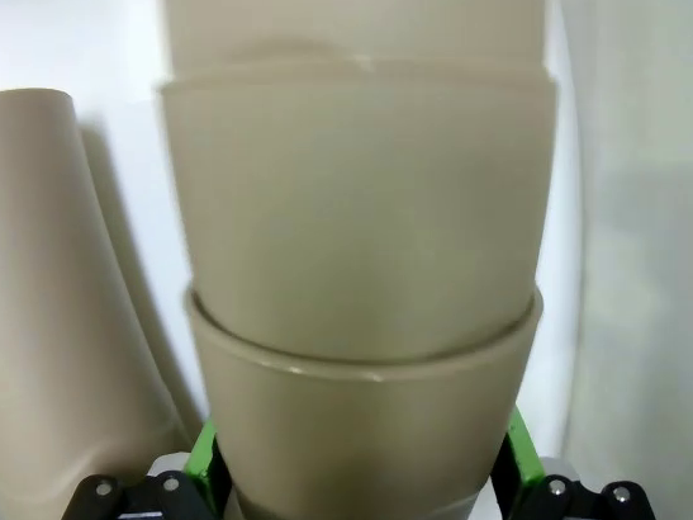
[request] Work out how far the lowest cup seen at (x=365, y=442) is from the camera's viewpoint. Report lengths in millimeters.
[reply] Approximately 72 millimeters.
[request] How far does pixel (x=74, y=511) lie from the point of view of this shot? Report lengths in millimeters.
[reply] Close to 70 millimeters.
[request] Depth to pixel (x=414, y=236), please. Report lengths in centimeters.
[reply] Its depth is about 6.2 centimeters.
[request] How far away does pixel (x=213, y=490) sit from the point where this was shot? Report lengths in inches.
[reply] I'd estimate 3.5 inches.
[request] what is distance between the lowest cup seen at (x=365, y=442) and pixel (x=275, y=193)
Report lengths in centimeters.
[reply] Around 4.3 centimeters.
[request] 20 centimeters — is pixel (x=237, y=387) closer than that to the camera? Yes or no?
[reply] Yes.
